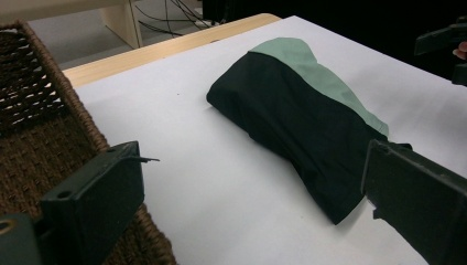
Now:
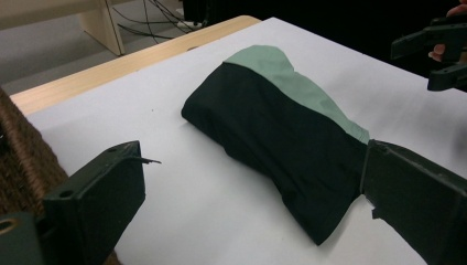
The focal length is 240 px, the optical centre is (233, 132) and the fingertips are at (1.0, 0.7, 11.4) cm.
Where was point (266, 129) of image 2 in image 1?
[289, 113]
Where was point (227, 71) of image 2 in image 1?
[252, 59]
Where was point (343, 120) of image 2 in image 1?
[363, 112]
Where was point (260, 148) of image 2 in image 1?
[283, 130]
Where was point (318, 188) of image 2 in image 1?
[338, 170]
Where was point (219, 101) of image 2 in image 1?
[245, 86]
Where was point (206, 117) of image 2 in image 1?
[232, 100]
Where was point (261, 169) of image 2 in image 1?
[282, 151]
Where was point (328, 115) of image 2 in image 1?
[349, 105]
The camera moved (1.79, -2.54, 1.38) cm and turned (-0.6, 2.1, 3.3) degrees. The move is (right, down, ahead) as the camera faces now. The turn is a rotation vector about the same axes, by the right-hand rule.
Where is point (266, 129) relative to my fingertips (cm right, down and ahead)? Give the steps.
In image 1: (289, 113)
Lens distortion: small
Without the rotation = (289, 113) rotated by (0.6, -2.1, -3.3) degrees = (279, 108)
Disparity in y = 108 - 129 = -21 px
Pixels from centre = 108 - 132 = -24 px
Depth = (focal length * move down - pixels from centre * move ahead) / disparity = (240 * (-2.54) - (-24) * 1.38) / (-21) = (-609.6 - (-33.12)) / (-21) = -576.48 / (-21) = 27.5 cm
Right of the camera = (x - centre x) * depth / focal length = (266 - 233) * 27.5 / 240 = 3.8 cm
Down from the camera = (y - centre y) * depth / focal length = (129 - 132) * 27.5 / 240 = -0.3 cm
From the fingertips = (right, down, depth) - fingertips = (3.8, -0.3, 27.5) - (1.0, 0.7, 11.4) = (2.8, -1.0, 16.1) cm
If I closed now, would that point be between the fingertips? no
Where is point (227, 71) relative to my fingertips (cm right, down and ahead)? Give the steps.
In image 1: (252, 59)
Lens distortion: small
Without the rotation = (252, 59) rotated by (0.6, -2.1, -3.3) degrees = (239, 56)
Disparity in y = 56 - 71 = -15 px
Pixels from centre = 56 - 132 = -76 px
Depth = (focal length * move down - pixels from centre * move ahead) / disparity = (240 * (-2.54) - (-76) * 1.38) / (-15) = (-609.6 - (-104.88)) / (-15) = -504.72 / (-15) = 33.6 cm
Right of the camera = (x - centre x) * depth / focal length = (227 - 233) * 33.6 / 240 = -0.8 cm
Down from the camera = (y - centre y) * depth / focal length = (71 - 132) * 33.6 / 240 = -8.5 cm
From the fingertips = (right, down, depth) - fingertips = (-0.8, -8.5, 33.6) - (1.0, 0.7, 11.4) = (-1.8, -9.2, 22.2) cm
If I closed now, would that point be between the fingertips? no
